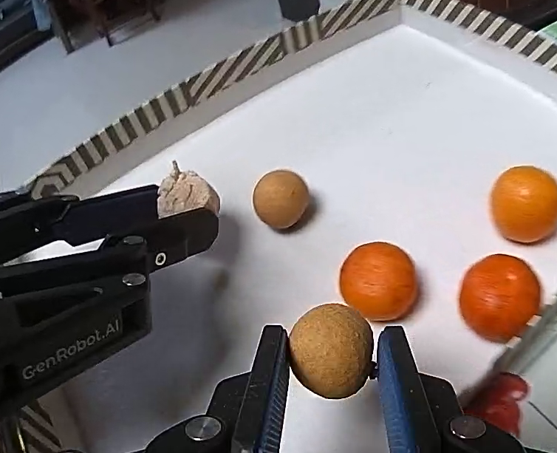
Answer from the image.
For this image, is the lumpy fruit at (188, 194) less than 95mm away from the camera? (Y/N) N
Estimate the camera's range to the spot at pixel (259, 1). 2617mm
How far away does the spot at pixel (470, 11) sit from the point where this was shot? 258mm
What's nearer the camera in this picture, the spot at pixel (32, 125) or the spot at pixel (538, 343)? The spot at pixel (538, 343)
Give me the depth of the spot at pixel (422, 443). 72mm
